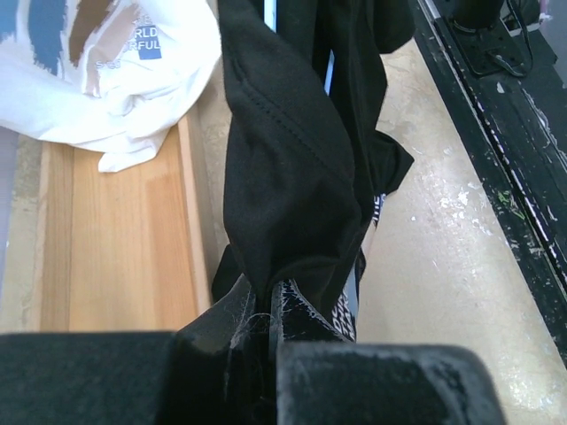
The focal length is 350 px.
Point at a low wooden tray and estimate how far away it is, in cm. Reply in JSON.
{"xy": [127, 254], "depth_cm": 49.0}
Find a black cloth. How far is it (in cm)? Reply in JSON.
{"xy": [310, 164], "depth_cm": 11.7}
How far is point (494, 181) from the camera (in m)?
0.456
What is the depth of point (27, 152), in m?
0.594
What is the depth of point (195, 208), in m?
0.442
